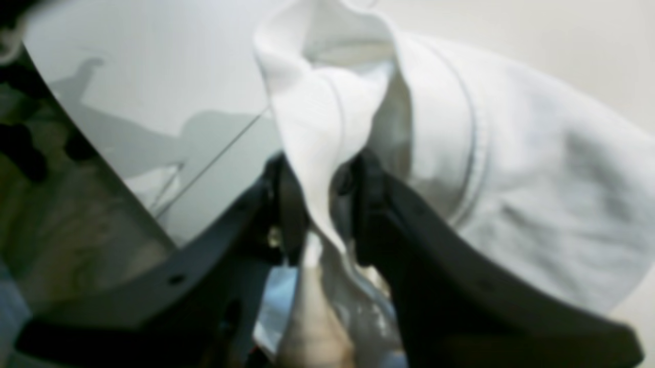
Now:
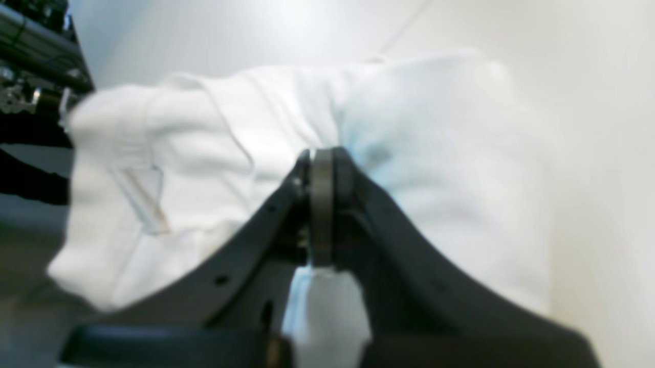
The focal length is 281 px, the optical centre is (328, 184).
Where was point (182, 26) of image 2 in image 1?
out of view
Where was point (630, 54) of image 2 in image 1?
[539, 49]
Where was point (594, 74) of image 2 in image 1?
[518, 59]
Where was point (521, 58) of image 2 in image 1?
[478, 39]
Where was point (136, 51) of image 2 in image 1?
out of view
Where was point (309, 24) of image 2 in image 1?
out of view
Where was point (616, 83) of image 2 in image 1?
[529, 67]
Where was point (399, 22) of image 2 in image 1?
out of view
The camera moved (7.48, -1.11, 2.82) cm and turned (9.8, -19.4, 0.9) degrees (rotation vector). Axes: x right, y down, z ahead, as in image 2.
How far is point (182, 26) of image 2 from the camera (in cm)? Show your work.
In image 1: out of view, so can't triangulate
Estimated depth ≈ 29.7 cm
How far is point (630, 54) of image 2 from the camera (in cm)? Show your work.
In image 1: (539, 49)
Lens distortion: too large to triangulate
Estimated depth ≈ 12.7 cm
